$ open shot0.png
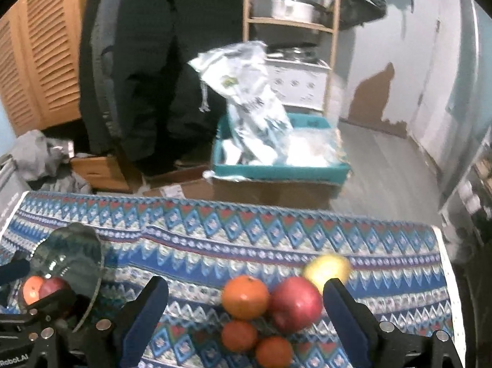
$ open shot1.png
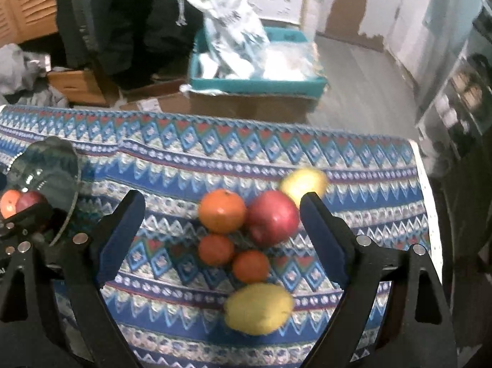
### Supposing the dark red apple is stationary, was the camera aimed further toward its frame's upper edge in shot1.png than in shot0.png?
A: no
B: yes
A

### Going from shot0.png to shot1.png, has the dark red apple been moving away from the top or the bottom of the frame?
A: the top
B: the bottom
B

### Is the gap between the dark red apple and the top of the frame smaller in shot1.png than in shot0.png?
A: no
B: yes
B

